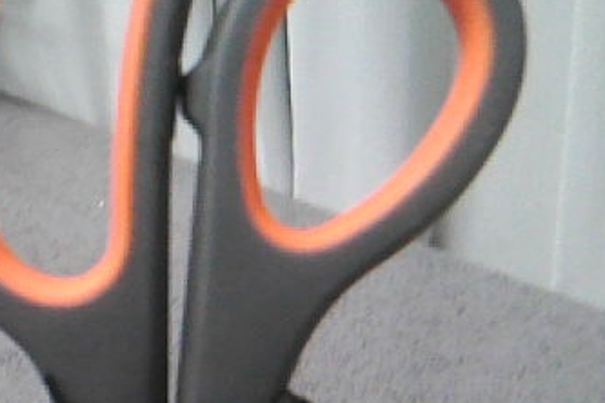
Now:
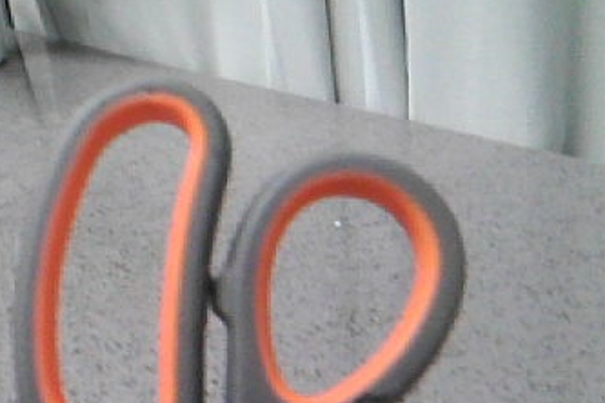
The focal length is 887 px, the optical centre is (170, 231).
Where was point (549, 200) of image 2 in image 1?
[412, 297]
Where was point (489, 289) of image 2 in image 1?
[354, 394]
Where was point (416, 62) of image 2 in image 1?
[298, 147]
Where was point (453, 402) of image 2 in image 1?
out of view
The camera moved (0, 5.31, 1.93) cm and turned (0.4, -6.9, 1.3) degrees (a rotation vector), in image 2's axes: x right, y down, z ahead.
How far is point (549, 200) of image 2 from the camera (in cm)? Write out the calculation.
Match in image 1: (412, 297)
Lens distortion: small
Without the rotation = (412, 297) rotated by (-0.4, 6.9, -1.3) degrees = (533, 299)
Parallax in y = 299 - 200 = 99 px
Pixels from centre = 299 - 231 = 68 px
Depth = (focal length · move down - pixels from centre · move ahead) / parallax = (887 · 5.31 - 68 · 1.93) / 99 = (4709.97 - 131.24) / 99 = 4578.73 / 99 = 46.2 cm
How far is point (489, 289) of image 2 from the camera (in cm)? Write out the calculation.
Match in image 1: (354, 394)
Lens distortion: small
Without the rotation = (354, 394) rotated by (-0.4, 6.9, -1.3) degrees = (473, 400)
Parallax in y = 400 - 289 = 111 px
Pixels from centre = 400 - 231 = 169 px
Depth = (focal length · move down - pixels from centre · move ahead) / parallax = (887 · 5.31 - 169 · 1.93) / 111 = (4709.97 - 326.17) / 111 = 4383.8 / 111 = 39.5 cm
